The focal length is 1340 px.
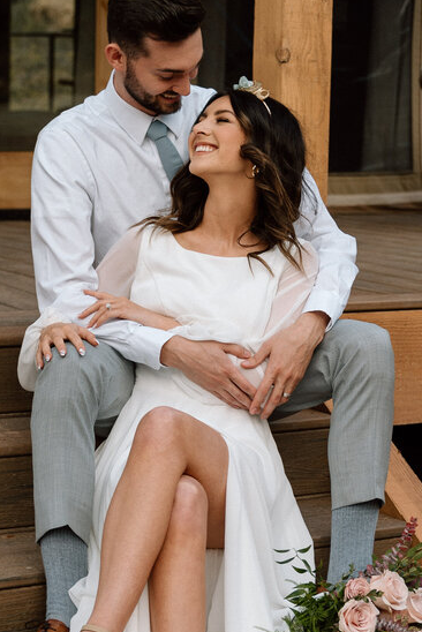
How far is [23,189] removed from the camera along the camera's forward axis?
220 inches

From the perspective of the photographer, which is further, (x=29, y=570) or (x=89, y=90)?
(x=89, y=90)

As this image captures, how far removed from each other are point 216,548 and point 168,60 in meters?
1.05

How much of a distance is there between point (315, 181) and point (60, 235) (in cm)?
70

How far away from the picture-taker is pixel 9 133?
18.2 ft

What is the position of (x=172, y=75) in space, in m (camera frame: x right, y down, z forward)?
(-0.08, -0.51, 2.89)

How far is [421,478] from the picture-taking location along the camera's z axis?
4.68 metres

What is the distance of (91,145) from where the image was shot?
2.89 meters

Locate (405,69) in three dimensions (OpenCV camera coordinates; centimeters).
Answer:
(90, -114, 626)

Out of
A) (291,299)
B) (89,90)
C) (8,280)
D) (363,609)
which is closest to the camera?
(363,609)

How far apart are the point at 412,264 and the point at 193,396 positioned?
1823 mm

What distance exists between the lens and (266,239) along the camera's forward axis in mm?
2756

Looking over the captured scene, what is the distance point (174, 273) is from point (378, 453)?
1.79 feet

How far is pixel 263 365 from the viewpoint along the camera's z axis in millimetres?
2582

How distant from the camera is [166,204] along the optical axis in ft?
9.72

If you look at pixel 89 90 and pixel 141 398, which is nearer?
pixel 141 398

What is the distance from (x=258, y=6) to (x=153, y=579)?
1650 mm

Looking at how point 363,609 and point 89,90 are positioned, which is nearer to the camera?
point 363,609

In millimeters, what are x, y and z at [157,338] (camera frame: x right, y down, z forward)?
(-101, 43, 2538)

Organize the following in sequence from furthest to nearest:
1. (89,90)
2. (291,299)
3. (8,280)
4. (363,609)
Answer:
(89,90) > (8,280) > (291,299) > (363,609)

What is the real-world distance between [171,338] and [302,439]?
62cm

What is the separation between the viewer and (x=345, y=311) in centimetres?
329

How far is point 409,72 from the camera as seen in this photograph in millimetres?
6269
